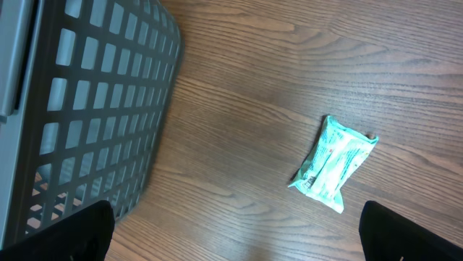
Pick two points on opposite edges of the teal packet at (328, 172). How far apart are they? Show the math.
True size ≈ 11.7 cm
Opposite edges: (315, 199), (350, 129)
Size in the image = sqrt((350 - 315)^2 + (199 - 129)^2) = 78 px
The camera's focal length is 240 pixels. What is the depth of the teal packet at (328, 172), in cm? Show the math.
Depth = focal length * true size / size in the image = 240 * 11.7 / 78 = 36.0 cm
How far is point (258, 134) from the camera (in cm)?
38.2
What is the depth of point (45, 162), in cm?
17.9
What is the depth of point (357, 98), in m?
0.341
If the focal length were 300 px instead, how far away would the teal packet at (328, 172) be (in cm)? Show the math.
Depth = focal length * true size / size in the image = 300 * 11.7 / 78 = 45.0 cm
